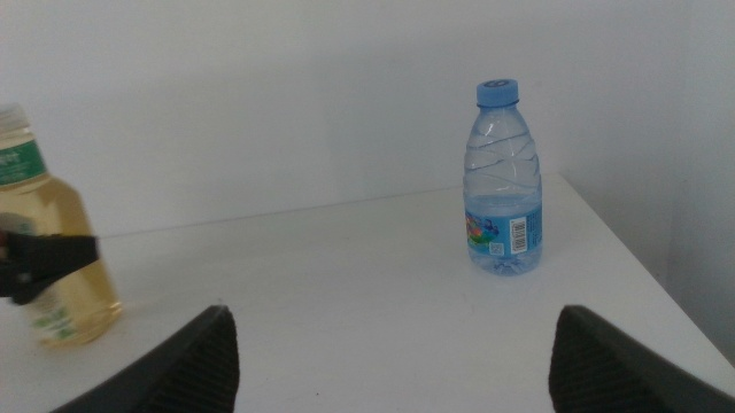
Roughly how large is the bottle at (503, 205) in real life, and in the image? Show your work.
Actual size ≈ 16.4 cm
Edges: (503, 79), (503, 274)
Size in the image = 274 − 79 = 195 px
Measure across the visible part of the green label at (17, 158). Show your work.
Actual size ≈ 2.5 cm
Edges: (14, 147), (23, 179)
Size in the image = √((23 − 14)² + (179 − 147)²) = 33 px
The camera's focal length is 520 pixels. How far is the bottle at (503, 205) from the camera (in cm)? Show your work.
Depth = focal length × actual size / size in the image = 520 × 16.4 / 195 = 43.7 cm
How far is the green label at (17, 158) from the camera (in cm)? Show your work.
Depth = focal length × actual size / size in the image = 520 × 2.5 / 33 = 39.4 cm
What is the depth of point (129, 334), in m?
0.45
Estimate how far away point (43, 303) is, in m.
0.43
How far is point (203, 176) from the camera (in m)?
0.64
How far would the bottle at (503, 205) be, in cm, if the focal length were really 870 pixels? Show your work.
Depth = focal length × actual size / size in the image = 870 × 16.4 / 195 = 73.2 cm
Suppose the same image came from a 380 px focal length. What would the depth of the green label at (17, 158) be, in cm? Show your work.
Depth = focal length × actual size / size in the image = 380 × 2.5 / 33 = 28.8 cm
